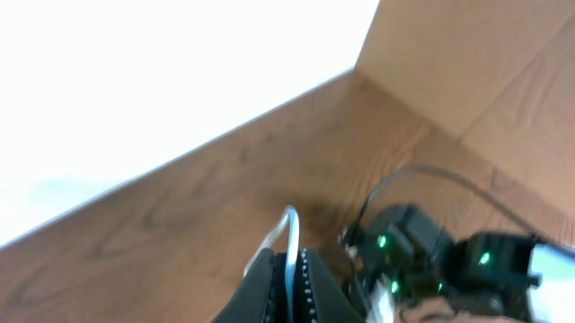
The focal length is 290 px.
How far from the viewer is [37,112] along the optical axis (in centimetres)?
38.1

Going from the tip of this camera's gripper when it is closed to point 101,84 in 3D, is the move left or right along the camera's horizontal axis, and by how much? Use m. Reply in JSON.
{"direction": "left", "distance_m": 0.271}

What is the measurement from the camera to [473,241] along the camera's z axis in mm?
328

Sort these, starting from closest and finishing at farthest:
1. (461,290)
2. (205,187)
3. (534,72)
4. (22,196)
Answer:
(461,290) → (22,196) → (205,187) → (534,72)

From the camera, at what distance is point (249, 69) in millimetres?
632

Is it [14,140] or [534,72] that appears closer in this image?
[14,140]

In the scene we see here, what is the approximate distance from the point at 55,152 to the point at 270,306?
1.664 ft

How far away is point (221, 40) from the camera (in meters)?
0.526

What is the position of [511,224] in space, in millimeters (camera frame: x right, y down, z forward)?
(539, 153, 701)

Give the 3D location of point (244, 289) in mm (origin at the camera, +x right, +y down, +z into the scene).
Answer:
(-10, 29, 66)

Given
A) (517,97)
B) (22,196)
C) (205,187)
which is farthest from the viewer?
(517,97)

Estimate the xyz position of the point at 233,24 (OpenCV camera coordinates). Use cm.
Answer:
(-10.1, -24.6, 52.1)

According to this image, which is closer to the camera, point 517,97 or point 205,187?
point 205,187

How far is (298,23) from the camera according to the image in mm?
649

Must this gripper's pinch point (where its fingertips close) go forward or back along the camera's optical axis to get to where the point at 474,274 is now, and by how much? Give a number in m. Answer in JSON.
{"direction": "forward", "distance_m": 0.199}

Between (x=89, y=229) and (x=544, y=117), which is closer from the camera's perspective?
(x=89, y=229)

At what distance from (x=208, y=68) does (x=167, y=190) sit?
0.844 ft

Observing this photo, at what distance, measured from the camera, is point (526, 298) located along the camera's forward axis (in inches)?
10.27

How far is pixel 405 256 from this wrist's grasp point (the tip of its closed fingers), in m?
0.291

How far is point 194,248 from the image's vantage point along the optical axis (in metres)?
0.531

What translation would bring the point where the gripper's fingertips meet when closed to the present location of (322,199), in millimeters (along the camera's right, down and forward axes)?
(73, 50, 552)

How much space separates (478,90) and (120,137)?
84.4cm

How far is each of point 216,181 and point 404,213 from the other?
1.339ft

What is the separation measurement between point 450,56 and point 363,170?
1.288 ft

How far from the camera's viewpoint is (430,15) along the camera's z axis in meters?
0.756

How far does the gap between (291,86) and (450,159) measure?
1.593 ft

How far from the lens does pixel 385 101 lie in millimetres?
920
